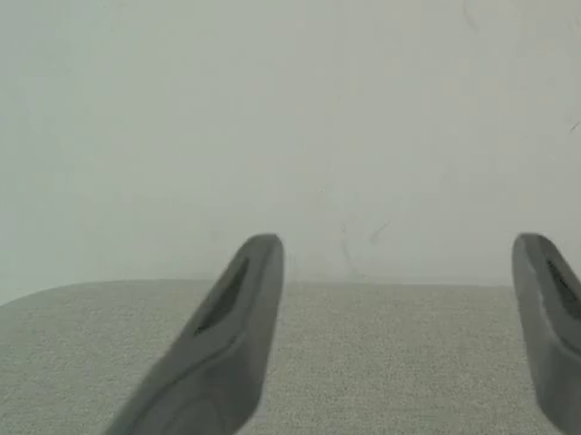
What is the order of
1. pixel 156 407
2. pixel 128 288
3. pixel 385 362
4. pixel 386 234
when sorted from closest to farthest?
pixel 156 407 < pixel 385 362 < pixel 128 288 < pixel 386 234

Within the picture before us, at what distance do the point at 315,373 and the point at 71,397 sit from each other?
150 mm

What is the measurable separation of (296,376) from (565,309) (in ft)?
1.039

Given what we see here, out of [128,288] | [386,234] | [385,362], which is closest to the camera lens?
[385,362]

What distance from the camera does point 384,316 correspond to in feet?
1.504

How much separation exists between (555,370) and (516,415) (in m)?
0.284

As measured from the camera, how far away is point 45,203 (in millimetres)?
725

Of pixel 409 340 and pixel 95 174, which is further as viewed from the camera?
pixel 95 174

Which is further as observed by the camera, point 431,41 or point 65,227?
point 65,227

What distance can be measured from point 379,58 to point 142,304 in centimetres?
32.1

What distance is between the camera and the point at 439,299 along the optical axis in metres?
0.484

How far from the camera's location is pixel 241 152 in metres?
0.658

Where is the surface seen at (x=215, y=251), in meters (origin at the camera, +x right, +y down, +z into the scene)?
(-0.082, 0.039, 0.706)

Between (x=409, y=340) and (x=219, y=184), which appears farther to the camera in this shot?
(x=219, y=184)

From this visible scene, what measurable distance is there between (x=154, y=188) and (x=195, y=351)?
62.7 cm

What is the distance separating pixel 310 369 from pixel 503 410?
0.127 m

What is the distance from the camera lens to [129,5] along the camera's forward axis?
625 millimetres

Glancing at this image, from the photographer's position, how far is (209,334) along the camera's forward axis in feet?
0.277

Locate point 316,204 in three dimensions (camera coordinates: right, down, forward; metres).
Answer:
(0.030, -0.014, 0.664)

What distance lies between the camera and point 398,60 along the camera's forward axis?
23.26 inches

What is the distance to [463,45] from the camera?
0.571m

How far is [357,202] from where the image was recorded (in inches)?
25.73

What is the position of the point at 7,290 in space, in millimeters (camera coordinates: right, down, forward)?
(-329, 86, 778)
